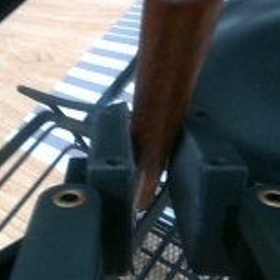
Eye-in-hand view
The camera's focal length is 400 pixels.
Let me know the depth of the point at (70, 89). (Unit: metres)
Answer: 0.386 metres
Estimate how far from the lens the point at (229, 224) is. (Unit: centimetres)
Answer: 7.7 centimetres
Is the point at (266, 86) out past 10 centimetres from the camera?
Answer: yes
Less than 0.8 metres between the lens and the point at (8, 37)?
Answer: yes
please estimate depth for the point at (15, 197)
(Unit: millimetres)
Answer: 315 millimetres
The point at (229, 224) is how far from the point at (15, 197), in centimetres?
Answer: 26.7 centimetres
